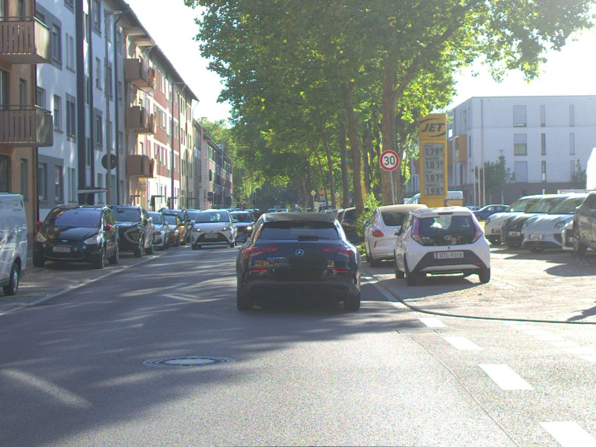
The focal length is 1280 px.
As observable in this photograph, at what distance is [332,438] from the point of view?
320 inches

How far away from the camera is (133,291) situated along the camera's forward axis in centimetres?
2409

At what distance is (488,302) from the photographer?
20.3m

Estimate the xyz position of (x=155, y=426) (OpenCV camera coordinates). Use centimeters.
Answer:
(-96, 136, 861)

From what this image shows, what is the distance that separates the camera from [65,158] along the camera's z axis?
5052 cm

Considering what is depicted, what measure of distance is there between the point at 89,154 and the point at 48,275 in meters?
26.8

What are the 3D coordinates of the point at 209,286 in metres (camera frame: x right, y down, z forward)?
(-1.71, 1.20, 24.53)

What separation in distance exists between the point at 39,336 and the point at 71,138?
1483 inches

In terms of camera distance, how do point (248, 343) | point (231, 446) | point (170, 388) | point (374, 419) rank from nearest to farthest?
1. point (231, 446)
2. point (374, 419)
3. point (170, 388)
4. point (248, 343)

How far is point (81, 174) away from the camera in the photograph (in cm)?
5435

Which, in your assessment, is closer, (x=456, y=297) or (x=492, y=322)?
(x=492, y=322)

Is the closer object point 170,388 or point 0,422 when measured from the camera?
point 0,422

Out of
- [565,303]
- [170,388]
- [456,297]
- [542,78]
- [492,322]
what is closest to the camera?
[170,388]

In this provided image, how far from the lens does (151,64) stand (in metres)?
72.6

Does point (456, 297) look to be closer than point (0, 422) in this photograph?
No

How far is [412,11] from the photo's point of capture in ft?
104

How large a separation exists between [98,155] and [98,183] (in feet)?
5.34

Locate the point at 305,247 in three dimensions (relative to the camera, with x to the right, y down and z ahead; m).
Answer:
(0.10, 0.33, 17.44)

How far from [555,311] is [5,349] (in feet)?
25.9

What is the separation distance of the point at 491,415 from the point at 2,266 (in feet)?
47.5

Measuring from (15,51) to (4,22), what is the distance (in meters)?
1.00

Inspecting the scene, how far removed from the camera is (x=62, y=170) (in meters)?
49.9

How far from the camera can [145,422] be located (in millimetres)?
8687
